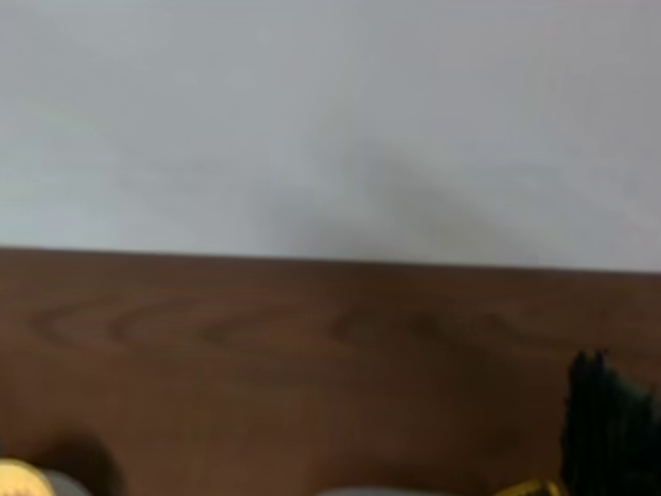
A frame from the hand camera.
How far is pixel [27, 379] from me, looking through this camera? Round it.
~0.58 m
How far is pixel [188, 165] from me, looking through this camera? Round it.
~0.57 m
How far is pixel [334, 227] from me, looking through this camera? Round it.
~0.64 m
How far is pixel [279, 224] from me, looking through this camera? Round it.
~0.63 m
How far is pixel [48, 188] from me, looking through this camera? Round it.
~0.59 m
